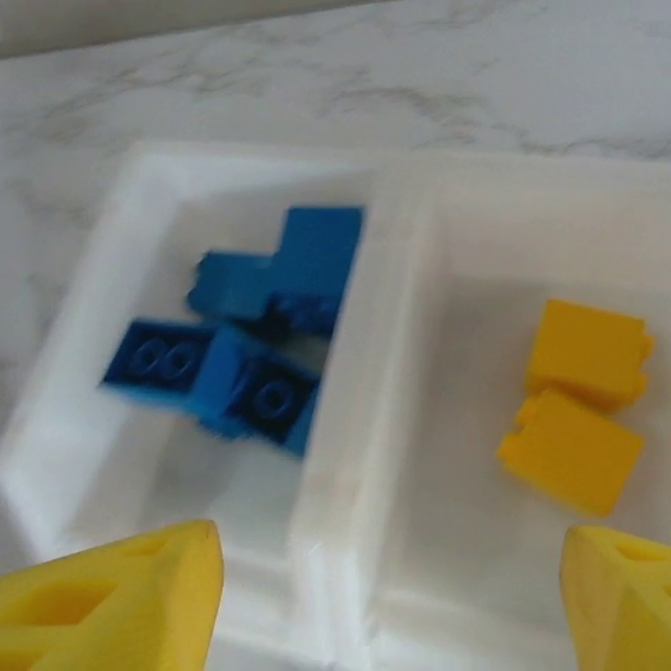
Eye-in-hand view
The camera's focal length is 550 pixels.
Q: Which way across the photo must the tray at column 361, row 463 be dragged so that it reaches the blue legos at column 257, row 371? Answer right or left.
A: Left
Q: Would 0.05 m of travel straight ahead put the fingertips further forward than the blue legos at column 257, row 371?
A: Nope
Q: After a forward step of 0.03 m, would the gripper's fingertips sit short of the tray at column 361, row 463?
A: Yep
